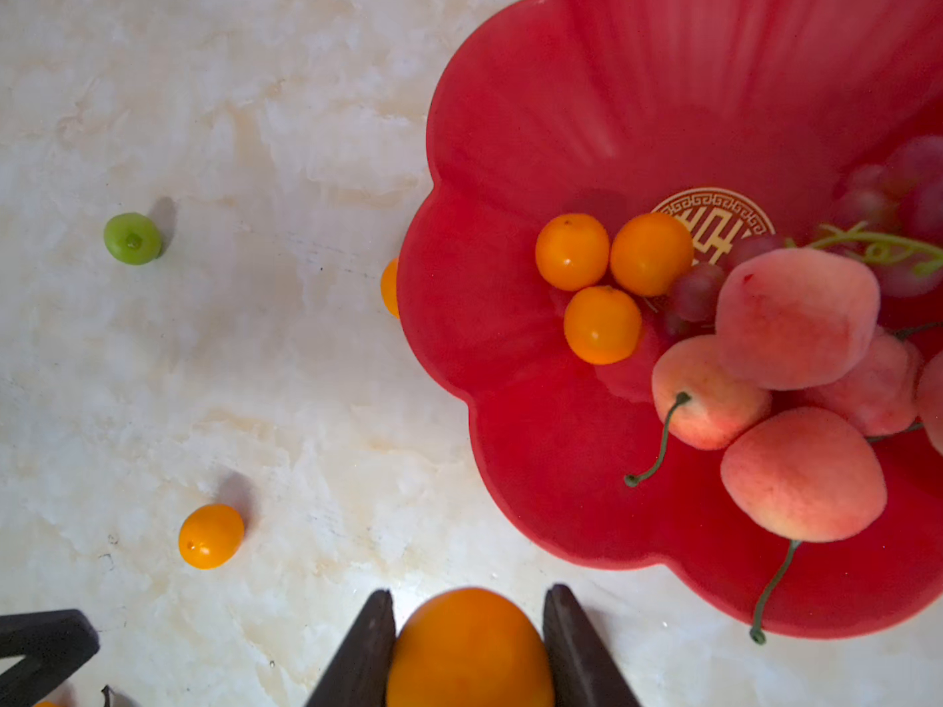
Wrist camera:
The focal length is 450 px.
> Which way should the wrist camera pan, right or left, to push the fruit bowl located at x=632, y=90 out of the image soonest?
Left
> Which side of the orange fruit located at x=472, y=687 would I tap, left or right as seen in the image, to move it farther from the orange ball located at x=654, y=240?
Right
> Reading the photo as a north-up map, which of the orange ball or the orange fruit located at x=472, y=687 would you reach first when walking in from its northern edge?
The orange ball
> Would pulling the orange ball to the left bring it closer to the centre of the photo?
Yes
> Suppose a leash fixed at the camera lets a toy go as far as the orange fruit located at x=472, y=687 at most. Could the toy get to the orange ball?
No
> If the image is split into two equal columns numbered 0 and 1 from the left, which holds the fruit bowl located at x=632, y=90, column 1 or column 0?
Column 1
